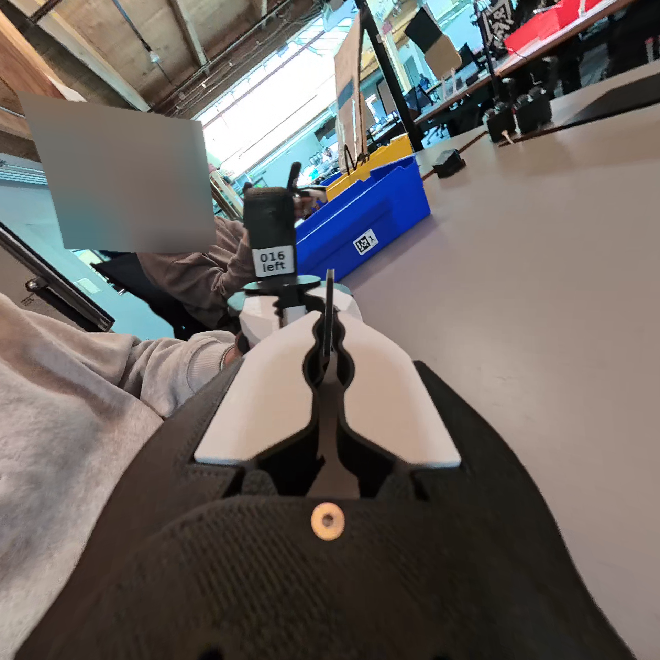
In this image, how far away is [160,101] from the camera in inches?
182.43

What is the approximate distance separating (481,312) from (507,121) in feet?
1.916

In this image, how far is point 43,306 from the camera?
2853 mm

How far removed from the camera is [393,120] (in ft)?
13.659

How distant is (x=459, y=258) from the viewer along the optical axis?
0.340m

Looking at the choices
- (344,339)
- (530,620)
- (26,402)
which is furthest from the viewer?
(26,402)

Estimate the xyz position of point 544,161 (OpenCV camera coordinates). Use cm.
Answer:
(31.4, -24.8, 40.6)

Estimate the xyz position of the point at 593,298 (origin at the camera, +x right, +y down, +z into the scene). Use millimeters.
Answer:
(187, -22, 197)

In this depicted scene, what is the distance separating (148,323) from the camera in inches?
167.85

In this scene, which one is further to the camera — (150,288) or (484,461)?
(150,288)

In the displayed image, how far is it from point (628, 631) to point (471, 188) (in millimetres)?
551

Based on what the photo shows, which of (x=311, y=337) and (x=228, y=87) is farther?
(x=228, y=87)

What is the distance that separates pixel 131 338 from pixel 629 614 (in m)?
0.502

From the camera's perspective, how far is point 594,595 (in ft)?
0.344

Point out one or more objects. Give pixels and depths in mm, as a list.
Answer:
- blue bin [357, 221]: 477 mm
- yellow bin [375, 157]: 823 mm

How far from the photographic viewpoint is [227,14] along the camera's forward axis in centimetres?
422.6

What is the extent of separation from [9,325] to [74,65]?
5243 millimetres

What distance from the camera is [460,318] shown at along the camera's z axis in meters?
0.260
